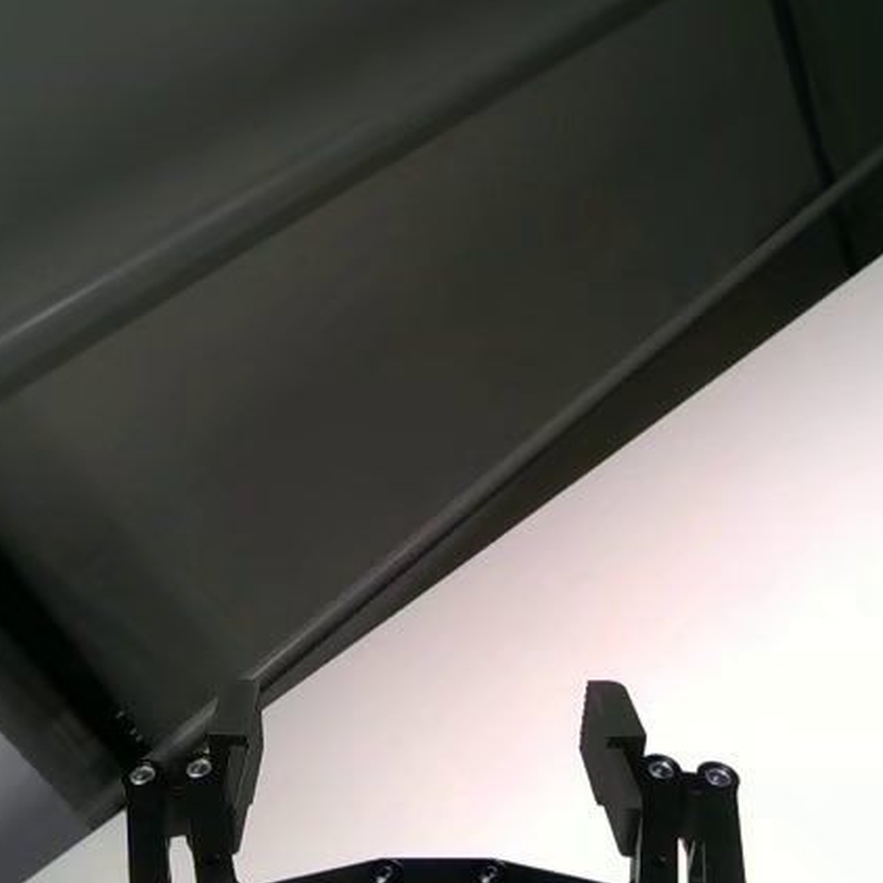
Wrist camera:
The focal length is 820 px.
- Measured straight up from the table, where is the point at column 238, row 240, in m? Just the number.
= 0.214
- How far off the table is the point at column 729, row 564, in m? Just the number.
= 0.000
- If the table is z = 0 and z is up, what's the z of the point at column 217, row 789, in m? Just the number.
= 0.171
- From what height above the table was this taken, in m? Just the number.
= 0.258
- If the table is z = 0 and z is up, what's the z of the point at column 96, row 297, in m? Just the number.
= 0.229
